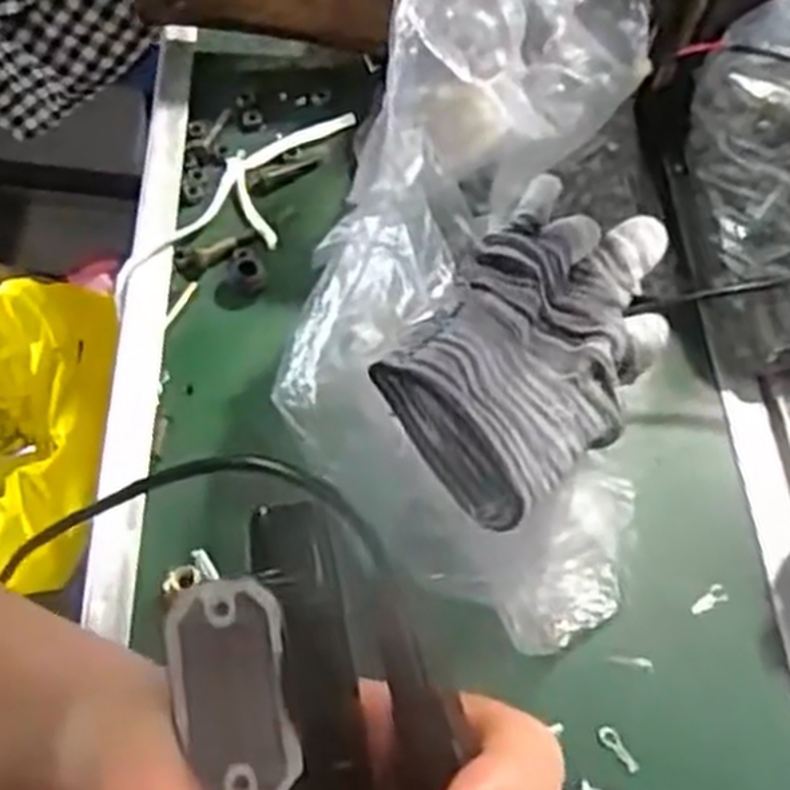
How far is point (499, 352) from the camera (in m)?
0.377
